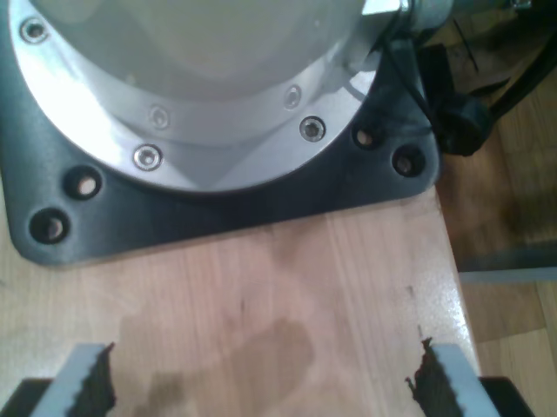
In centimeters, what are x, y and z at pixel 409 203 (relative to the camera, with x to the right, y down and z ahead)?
(4.7, -0.3, 19.2)

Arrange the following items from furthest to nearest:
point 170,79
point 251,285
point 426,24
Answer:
point 251,285 > point 426,24 > point 170,79

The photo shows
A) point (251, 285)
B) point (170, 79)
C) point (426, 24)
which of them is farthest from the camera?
point (251, 285)

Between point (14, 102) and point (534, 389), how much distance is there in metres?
1.005

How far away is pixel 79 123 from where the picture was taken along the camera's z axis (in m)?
0.164

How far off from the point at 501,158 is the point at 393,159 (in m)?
0.912

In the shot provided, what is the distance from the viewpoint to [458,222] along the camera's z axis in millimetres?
988

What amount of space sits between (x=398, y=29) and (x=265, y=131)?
0.046m

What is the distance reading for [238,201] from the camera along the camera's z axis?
0.166 metres

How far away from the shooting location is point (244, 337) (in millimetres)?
179

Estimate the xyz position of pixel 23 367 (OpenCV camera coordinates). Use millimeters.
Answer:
(-81, 49, 169)

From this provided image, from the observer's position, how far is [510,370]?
0.945m

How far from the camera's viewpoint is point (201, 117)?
11.3 cm

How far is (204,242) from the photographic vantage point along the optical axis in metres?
0.181

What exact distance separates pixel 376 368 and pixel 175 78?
12.9cm

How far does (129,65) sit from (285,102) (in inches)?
1.40

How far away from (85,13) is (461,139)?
0.151 meters

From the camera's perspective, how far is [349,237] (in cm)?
18.8

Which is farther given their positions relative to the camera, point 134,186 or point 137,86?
point 134,186

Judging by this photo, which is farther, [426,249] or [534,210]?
[534,210]

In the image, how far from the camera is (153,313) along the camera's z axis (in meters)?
0.176

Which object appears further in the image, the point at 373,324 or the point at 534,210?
the point at 534,210

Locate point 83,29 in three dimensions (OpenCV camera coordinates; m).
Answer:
(-0.030, -0.028, 0.082)
